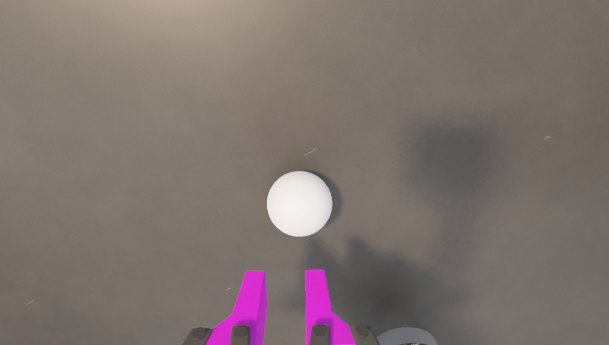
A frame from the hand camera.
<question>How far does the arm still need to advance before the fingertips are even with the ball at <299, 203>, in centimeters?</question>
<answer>4.1 centimeters</answer>
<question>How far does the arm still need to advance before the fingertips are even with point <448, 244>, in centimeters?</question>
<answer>8.2 centimeters</answer>
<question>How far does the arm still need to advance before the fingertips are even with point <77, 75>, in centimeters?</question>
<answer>7.5 centimeters</answer>
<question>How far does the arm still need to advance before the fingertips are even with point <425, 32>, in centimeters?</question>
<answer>8.2 centimeters</answer>
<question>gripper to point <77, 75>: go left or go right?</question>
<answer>left</answer>
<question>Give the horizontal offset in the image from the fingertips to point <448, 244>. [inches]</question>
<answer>4.6 inches to the right</answer>
